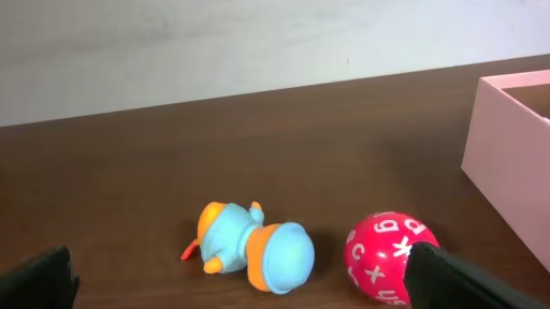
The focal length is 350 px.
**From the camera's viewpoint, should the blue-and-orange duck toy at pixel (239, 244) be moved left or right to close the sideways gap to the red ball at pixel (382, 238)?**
Right.

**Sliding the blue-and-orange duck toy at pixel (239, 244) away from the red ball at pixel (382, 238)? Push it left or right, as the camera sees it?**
Left.

